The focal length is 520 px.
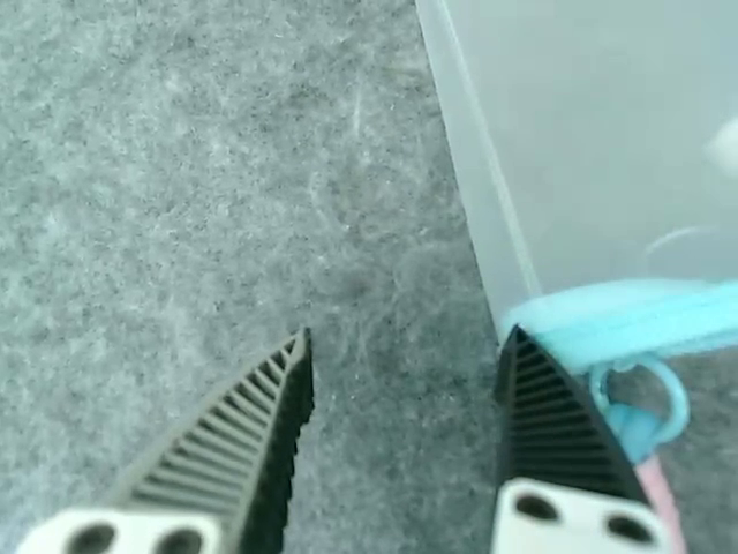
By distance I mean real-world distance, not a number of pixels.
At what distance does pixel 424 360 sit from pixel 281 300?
0.05m

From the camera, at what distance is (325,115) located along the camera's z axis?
0.18 m

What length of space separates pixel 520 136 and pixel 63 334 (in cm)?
16.5

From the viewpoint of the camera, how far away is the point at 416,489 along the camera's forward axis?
153 mm

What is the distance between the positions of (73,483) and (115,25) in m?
0.16

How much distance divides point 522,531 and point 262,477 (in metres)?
0.04

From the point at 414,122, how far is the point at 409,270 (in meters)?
0.05

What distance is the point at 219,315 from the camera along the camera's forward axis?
169 mm

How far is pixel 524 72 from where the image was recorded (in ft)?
0.58

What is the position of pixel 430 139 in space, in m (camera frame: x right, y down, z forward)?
(0.021, -0.046, 0.173)

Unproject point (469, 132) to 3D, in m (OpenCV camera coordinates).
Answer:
(0.035, -0.049, 0.175)

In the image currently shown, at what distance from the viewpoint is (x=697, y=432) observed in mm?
144

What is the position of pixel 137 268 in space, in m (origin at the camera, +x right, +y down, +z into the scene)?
(-0.077, -0.004, 0.175)

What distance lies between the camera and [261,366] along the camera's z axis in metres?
0.12

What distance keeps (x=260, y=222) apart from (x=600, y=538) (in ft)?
0.44

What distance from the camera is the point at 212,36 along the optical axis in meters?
0.19

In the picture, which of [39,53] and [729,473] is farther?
[39,53]

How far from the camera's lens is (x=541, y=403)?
101 millimetres

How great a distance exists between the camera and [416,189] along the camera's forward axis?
0.17 meters
